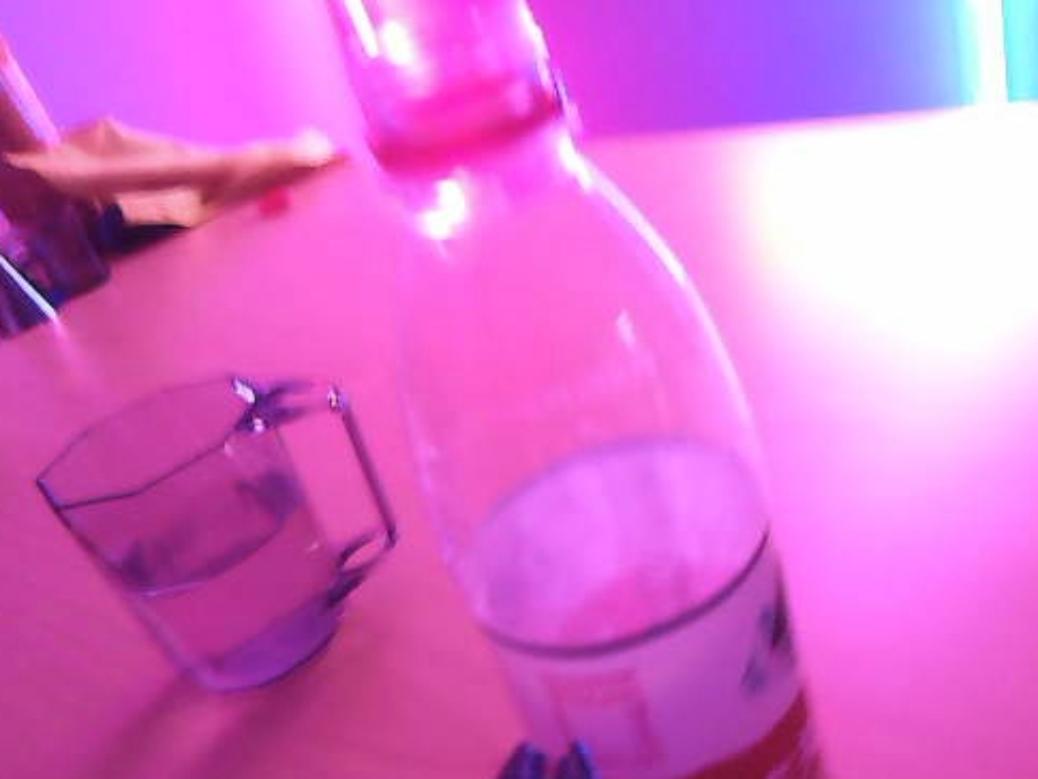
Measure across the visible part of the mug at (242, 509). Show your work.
True size: about 11.7 cm
Edges: (150, 393), (335, 626)
Size in pixels = sqrt((335 - 150)^2 + (626 - 393)^2) = 298 px
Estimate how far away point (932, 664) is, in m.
0.314
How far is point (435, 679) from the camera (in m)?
0.364
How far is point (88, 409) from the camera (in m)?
0.674
